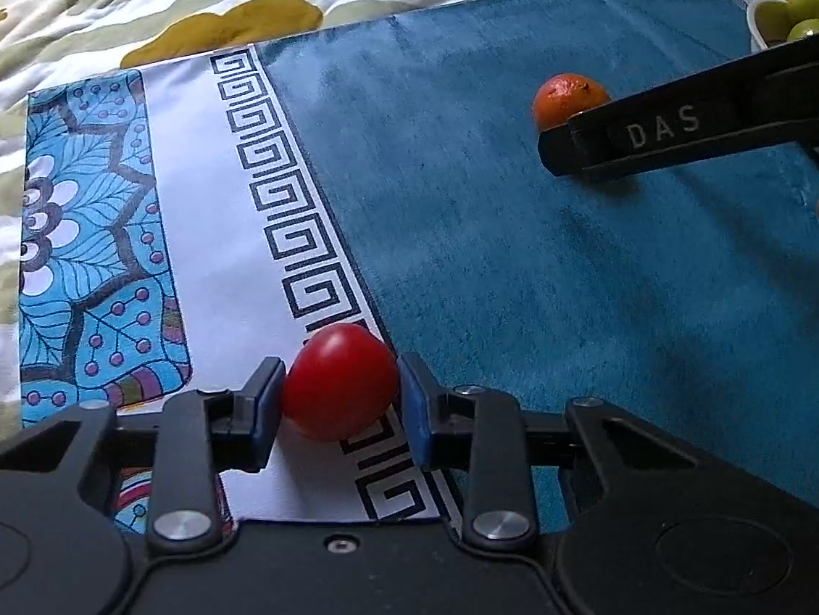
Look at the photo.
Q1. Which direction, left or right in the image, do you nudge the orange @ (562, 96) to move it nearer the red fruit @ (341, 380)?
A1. left

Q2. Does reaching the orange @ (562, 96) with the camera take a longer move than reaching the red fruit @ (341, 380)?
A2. yes

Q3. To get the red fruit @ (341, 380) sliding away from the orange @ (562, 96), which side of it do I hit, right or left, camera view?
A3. right

